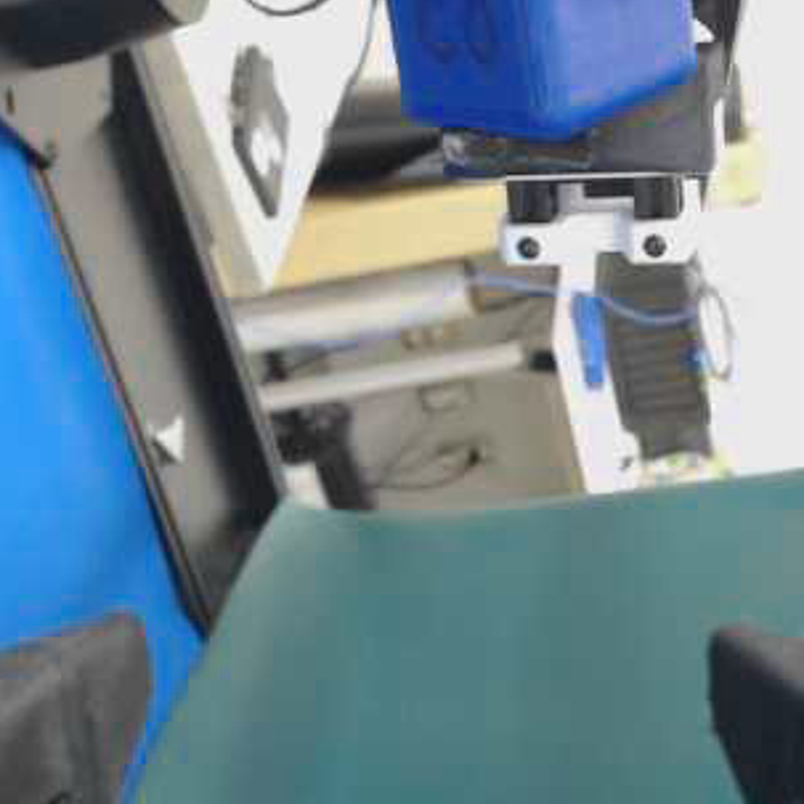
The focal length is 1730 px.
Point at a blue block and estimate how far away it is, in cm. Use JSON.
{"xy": [542, 22], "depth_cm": 28.2}
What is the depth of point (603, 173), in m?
0.377
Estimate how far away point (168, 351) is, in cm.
89.8
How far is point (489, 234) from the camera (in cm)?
232.0
